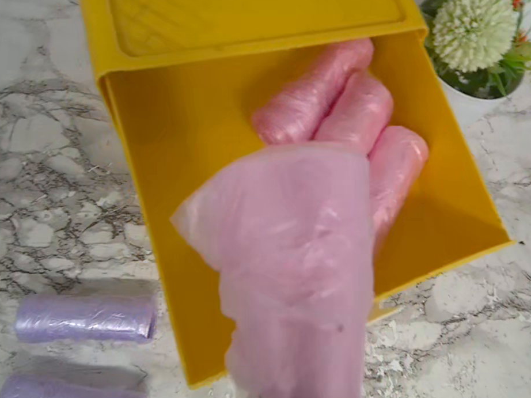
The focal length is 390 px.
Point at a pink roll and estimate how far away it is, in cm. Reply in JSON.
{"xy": [286, 120], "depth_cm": 23.5}
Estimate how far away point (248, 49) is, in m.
0.19
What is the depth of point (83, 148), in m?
0.39
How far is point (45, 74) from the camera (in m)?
0.40
